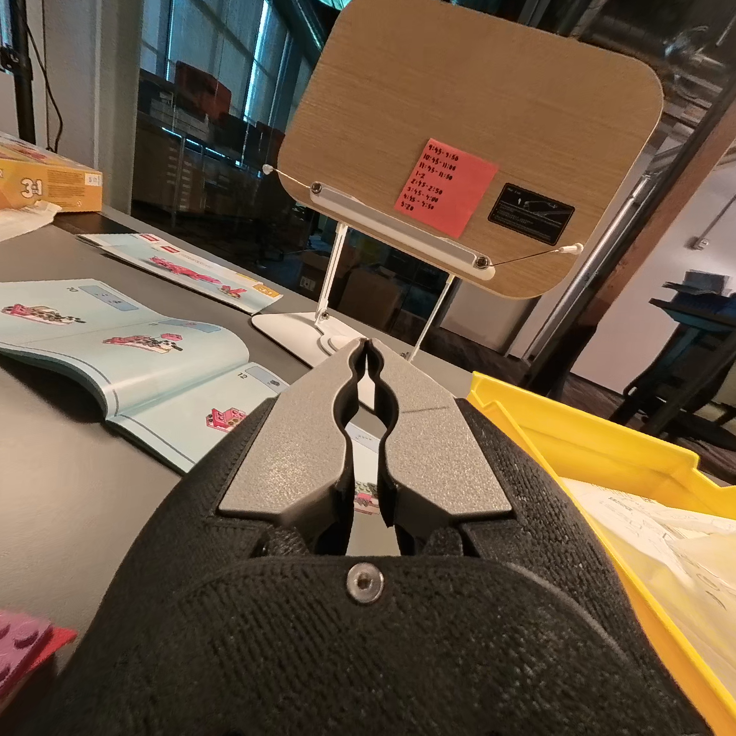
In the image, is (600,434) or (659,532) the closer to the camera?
(659,532)

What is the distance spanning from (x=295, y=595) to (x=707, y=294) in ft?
8.229

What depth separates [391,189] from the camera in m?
0.330

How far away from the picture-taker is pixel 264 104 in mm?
4399

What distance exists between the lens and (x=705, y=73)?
2.083 metres

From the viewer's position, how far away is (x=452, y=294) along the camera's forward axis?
3872 millimetres

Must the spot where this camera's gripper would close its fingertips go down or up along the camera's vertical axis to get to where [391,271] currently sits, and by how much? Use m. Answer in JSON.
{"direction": "up", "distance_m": 1.191}

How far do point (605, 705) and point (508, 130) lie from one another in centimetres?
39.9

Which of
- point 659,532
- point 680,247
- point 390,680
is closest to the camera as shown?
point 390,680

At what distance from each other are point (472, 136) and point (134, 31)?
3.825 m

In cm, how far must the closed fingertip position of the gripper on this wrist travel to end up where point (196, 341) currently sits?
17.1

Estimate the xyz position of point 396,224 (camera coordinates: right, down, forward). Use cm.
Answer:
(2.9, -14.5, 31.2)

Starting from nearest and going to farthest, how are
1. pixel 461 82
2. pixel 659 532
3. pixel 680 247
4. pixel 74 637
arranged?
1. pixel 74 637
2. pixel 659 532
3. pixel 461 82
4. pixel 680 247

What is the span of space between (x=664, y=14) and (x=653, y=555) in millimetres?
3794

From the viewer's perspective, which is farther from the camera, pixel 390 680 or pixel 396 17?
pixel 396 17

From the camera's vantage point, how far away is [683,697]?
0.138ft

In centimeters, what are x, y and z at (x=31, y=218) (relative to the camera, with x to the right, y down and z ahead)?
(-39.7, -17.7, 36.4)

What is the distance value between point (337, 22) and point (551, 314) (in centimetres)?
419.5

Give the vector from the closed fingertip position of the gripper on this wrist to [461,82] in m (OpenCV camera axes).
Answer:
(0.095, -0.275, 0.159)

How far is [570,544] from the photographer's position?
2.31 inches

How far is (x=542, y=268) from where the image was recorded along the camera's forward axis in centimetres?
30.1

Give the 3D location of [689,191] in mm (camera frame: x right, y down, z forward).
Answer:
(2171, -1188, 2083)

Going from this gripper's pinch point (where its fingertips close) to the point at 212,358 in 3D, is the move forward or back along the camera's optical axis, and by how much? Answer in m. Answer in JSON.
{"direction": "forward", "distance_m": 0.100}

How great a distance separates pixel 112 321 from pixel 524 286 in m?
0.382

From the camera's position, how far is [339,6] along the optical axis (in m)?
3.388

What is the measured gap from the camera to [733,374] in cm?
206.1
